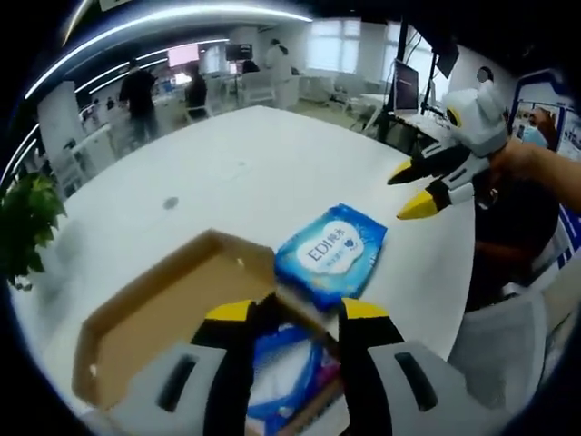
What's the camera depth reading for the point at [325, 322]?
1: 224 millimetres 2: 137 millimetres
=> 1
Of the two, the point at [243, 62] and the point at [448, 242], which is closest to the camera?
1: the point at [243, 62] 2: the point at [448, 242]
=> 2
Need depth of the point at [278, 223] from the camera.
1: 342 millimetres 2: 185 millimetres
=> 1
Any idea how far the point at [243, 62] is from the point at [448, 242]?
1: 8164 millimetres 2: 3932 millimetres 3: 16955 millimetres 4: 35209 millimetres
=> 2
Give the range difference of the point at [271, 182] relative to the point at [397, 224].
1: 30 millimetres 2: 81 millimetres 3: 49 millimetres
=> 2
